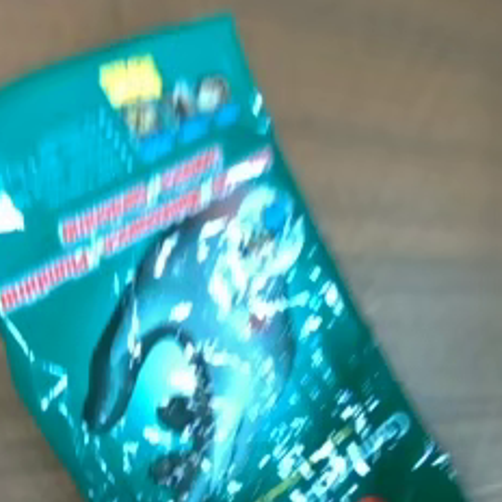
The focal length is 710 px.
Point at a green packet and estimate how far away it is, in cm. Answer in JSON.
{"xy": [94, 191], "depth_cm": 24.3}
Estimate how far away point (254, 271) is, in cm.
27.9
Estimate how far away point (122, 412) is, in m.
0.246
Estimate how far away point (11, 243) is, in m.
0.230
